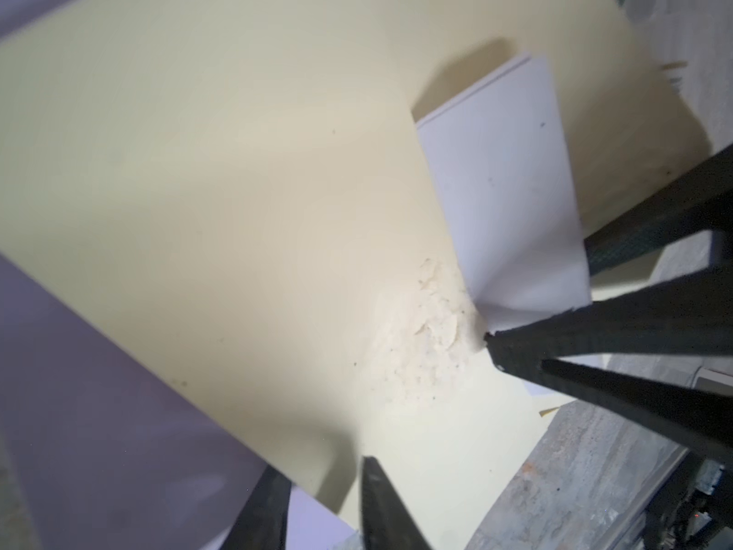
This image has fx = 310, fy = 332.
Operator: How distant is the purple sheet seen at (x=91, y=405) from the surface at (x=86, y=198)?
Robot: approximately 4.4 cm
Operator: Identify whichever of the folded white letter seen at (x=506, y=191) and the purple sheet seen at (x=91, y=405) lies farther from the camera.
Robot: the folded white letter
Operator: distance between the folded white letter seen at (x=506, y=191) and the surface at (x=109, y=288)?
Robot: approximately 11.4 cm
Operator: What depth does the camera see the surface at (x=324, y=399) at?
Robot: approximately 9.0 cm
Operator: I'm trying to figure out if the surface at (x=248, y=22) or the surface at (x=402, y=495) is closer to the camera. Which?
Robot: the surface at (x=248, y=22)
Operator: How far into the scene is the surface at (x=281, y=283), counting from the camera?
Robot: approximately 7.8 cm
Operator: Work out how far the surface at (x=109, y=288) is from the camera's viewpoint.
Robot: approximately 5.8 cm
Operator: How much is the distance from the surface at (x=248, y=22) to the surface at (x=281, y=283)?
Robot: approximately 5.4 cm
